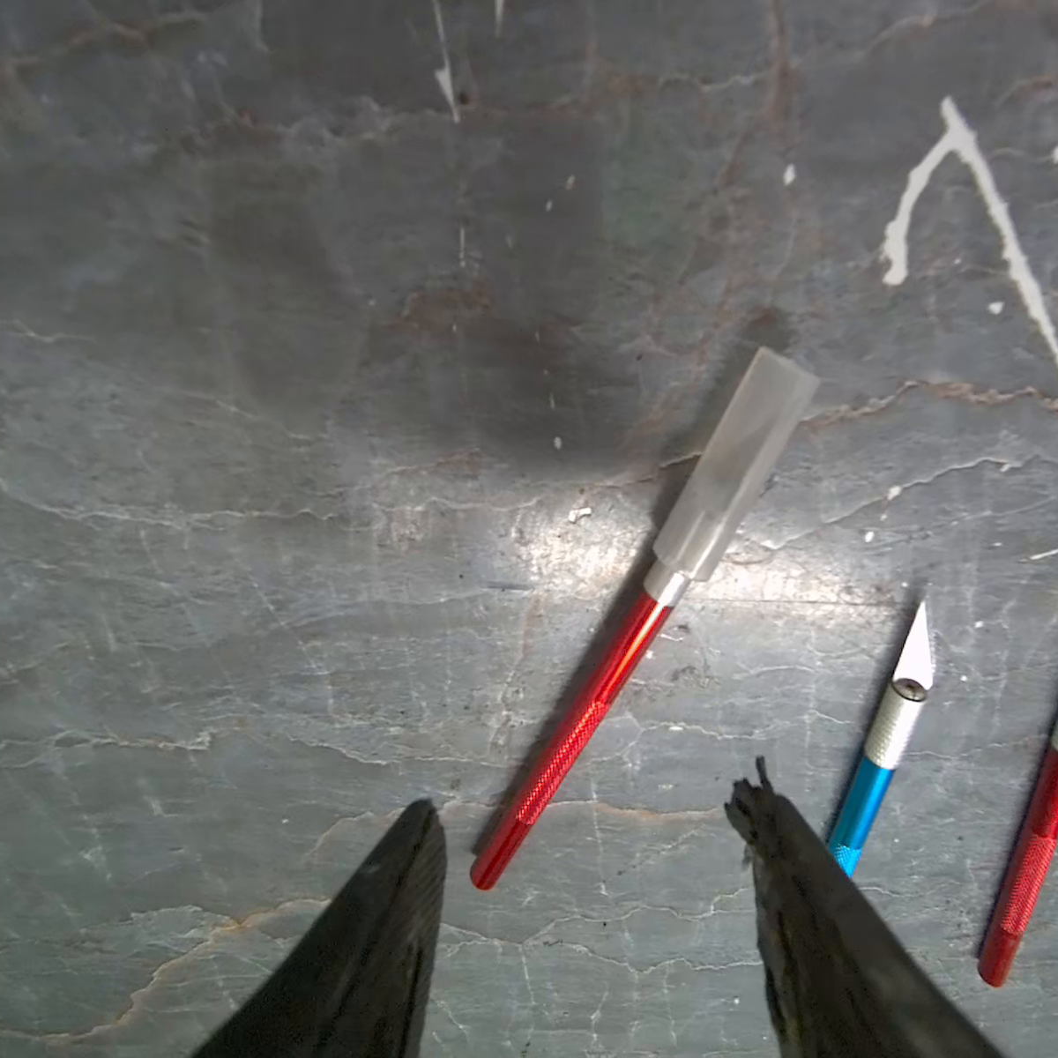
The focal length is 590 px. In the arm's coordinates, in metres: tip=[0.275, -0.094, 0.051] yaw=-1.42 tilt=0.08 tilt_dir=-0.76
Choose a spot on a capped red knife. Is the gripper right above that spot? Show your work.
Capped red knife: at (578, 723)
Where the gripper would land: (588, 693)
Gap right in the picture ≈ -0.002 m
Gap up in the picture ≈ -0.008 m
Picture right, in the arm's axes = (cos(yaw), sin(yaw)) = (cos(-1.42), sin(-1.42)) = (0.150, -0.989)
Picture up, in the arm's axes = (-sin(yaw), cos(yaw)) = (0.989, 0.150)
Move = gap right × picture right + gap up × picture up = -0.002 × (0.150, -0.989) + (-0.008) × (0.989, 0.150) = (-0.008, 0.001) m
Goal = tip + move = (0.275, -0.094) + (-0.008, 0.001) = (0.267, -0.093) m
Length of the move = √((-0.008)² + 0.001²) = 0.008 m
Lined up (within 0.02 m)? 0.008 < 0.02, so yes
